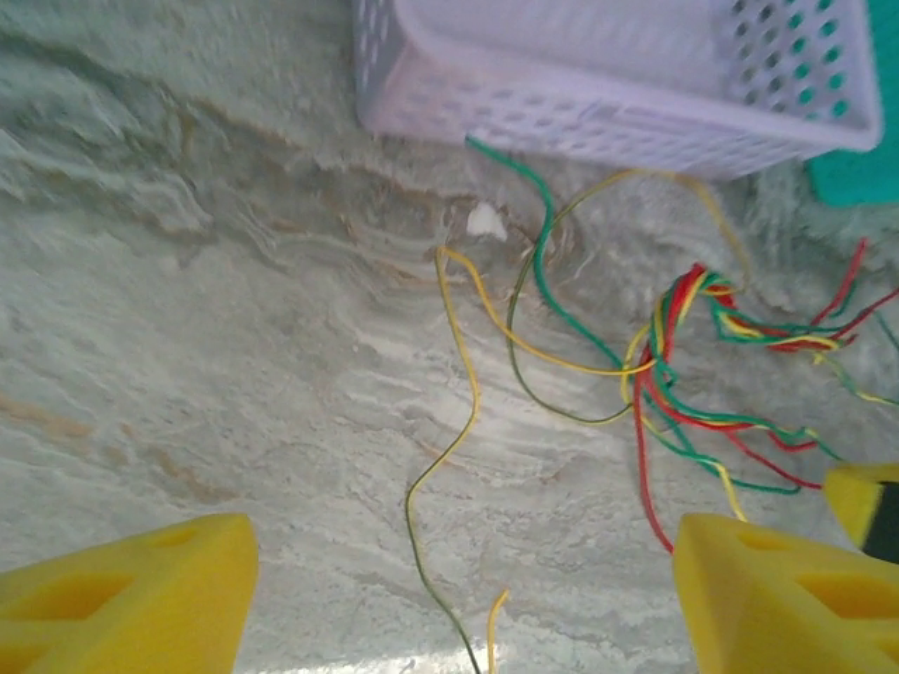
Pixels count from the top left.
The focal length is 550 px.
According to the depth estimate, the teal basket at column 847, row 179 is 34.8 cm from the camera.
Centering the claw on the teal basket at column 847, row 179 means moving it 24.5 cm to the right and 1.3 cm up.
